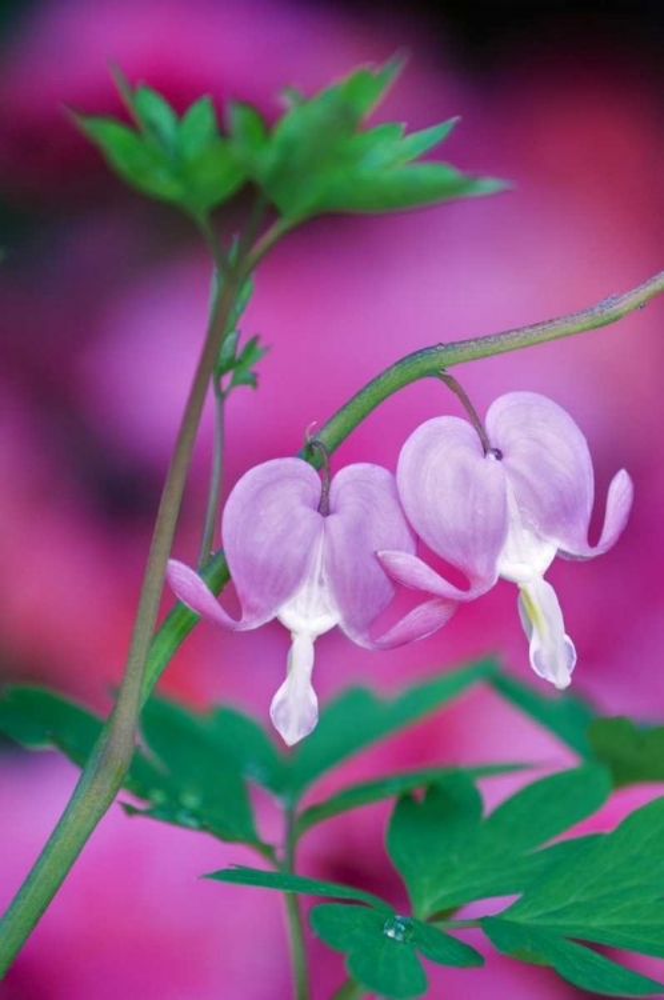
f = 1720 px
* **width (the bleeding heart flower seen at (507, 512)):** 25 millimetres
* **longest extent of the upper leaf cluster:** 35 millimetres
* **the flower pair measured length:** 44 millimetres
